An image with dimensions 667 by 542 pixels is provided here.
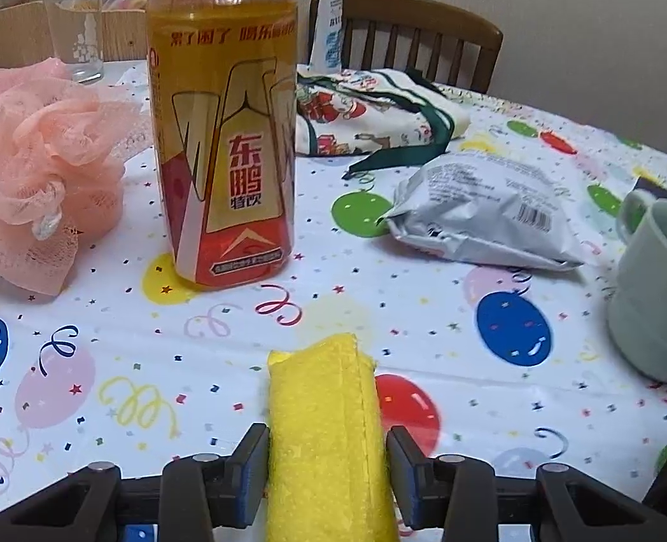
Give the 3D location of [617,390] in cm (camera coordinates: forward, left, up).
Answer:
(20.6, -14.5, -5.7)

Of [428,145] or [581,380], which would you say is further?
[428,145]

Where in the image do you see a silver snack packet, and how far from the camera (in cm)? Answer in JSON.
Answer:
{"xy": [486, 215], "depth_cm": 25.8}

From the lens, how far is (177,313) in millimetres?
218

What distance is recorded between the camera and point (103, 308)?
0.708ft

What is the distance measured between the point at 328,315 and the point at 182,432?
8.9cm

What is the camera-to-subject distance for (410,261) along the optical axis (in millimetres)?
263

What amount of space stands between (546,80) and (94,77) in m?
1.020

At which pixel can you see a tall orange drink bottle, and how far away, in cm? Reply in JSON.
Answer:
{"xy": [222, 113], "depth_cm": 17.5}

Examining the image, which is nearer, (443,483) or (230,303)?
(443,483)

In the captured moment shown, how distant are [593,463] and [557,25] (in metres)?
1.120

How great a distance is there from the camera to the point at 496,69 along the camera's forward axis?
1050 millimetres

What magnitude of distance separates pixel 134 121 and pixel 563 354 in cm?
26.1

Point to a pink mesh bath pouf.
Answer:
[34, 183]

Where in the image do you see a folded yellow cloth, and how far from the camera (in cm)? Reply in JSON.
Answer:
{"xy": [324, 444], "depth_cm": 12.8}

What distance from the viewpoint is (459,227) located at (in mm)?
262

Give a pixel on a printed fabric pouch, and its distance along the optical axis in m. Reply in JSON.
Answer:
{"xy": [370, 110], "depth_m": 0.347}

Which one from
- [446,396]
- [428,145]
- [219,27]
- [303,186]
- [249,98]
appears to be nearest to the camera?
[219,27]

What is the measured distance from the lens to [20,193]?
18.0 cm

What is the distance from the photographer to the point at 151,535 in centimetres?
13.4

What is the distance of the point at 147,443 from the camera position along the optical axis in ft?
0.542

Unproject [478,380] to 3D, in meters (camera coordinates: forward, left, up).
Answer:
(0.205, -0.066, -0.049)
